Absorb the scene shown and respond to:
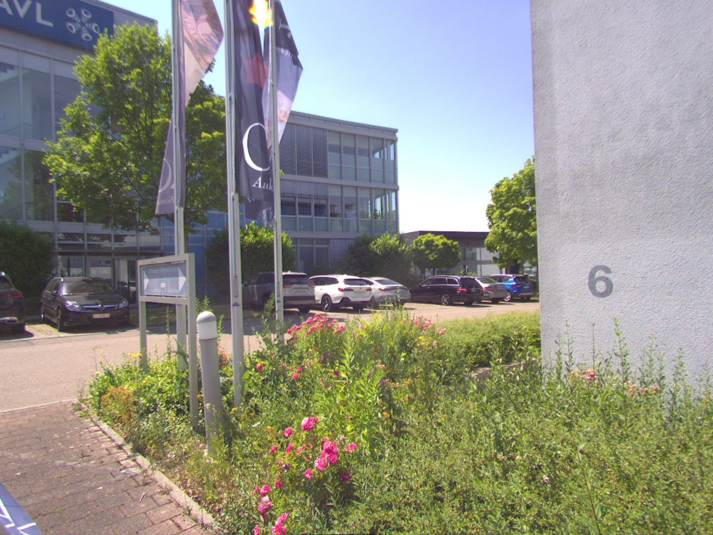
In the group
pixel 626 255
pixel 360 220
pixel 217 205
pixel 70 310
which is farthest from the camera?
pixel 360 220

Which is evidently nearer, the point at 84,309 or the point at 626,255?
the point at 626,255

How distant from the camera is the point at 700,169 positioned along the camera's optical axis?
4904 mm

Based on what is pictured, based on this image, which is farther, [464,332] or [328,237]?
[328,237]

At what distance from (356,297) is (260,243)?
7028 millimetres

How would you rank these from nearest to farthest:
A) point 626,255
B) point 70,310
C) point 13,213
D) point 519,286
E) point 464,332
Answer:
point 626,255 < point 464,332 < point 70,310 < point 13,213 < point 519,286

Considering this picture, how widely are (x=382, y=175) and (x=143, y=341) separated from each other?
2456 centimetres

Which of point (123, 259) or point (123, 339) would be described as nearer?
point (123, 339)

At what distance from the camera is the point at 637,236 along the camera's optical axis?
5355 millimetres

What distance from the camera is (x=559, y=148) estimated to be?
6042mm

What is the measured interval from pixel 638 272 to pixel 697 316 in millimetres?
725

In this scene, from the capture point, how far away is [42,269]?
16.8m

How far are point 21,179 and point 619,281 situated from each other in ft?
80.9

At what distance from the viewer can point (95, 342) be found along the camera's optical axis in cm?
1058

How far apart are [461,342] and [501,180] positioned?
28609 mm

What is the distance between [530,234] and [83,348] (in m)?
25.2

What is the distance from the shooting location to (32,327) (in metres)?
13.5

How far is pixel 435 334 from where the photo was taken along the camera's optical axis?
791 cm

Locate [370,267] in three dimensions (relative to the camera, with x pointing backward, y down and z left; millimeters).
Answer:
(-27118, 16, -864)

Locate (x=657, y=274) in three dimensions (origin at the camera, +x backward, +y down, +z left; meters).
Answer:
(-5.19, 0.07, -3.45)

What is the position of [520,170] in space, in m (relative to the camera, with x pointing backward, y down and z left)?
(-27.07, -5.67, -9.87)

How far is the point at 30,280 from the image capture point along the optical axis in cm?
1637

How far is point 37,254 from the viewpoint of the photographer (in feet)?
54.2
